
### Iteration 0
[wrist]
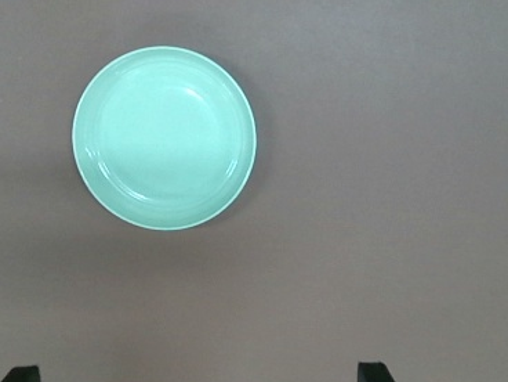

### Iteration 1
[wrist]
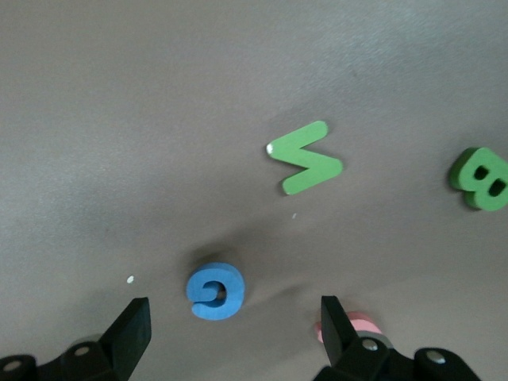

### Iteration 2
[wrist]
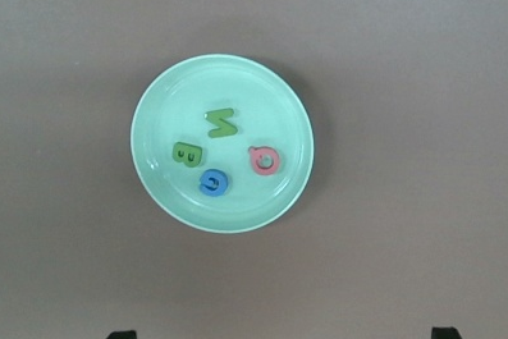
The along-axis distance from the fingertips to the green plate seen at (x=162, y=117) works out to 15.5 inches.
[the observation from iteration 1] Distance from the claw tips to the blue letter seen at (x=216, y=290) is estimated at 0.5 inches.
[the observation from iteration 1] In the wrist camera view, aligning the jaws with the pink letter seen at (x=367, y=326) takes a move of 2.9 inches to the right and 0.6 inches down.
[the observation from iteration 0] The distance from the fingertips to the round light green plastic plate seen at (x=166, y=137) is 17.7 inches.
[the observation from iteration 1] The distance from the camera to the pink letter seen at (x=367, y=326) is 6.7 inches.
